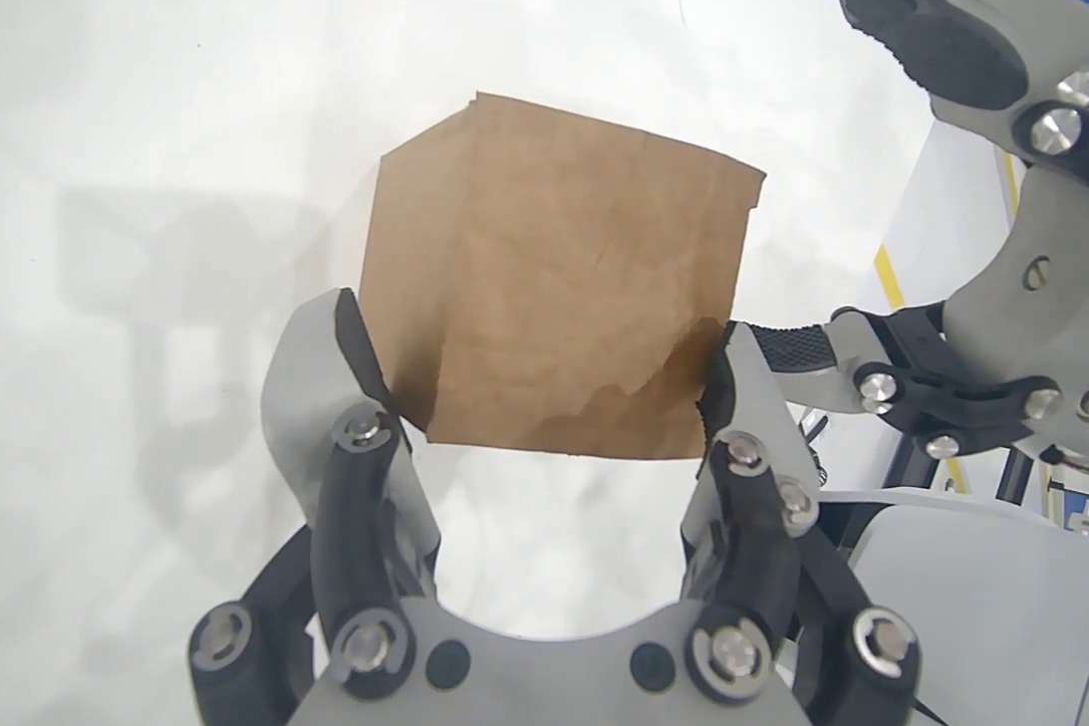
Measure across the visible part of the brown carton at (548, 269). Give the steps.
True span ≈ 7.7 cm
Edge pixels: (508, 448), (584, 116)
Apparent span = √((584 − 508)² + (448 − 116)²) = 341 px
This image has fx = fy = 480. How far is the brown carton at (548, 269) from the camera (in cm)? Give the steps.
Depth = focal length × true span ÷ apparent span = 480 × 7.7 ÷ 341 = 10.8 cm
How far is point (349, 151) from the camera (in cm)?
16.5
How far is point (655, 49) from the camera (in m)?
0.24
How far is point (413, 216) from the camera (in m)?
0.13
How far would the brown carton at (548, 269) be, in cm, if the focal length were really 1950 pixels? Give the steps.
Depth = focal length × true span ÷ apparent span = 1950 × 7.7 ÷ 341 = 44.0 cm
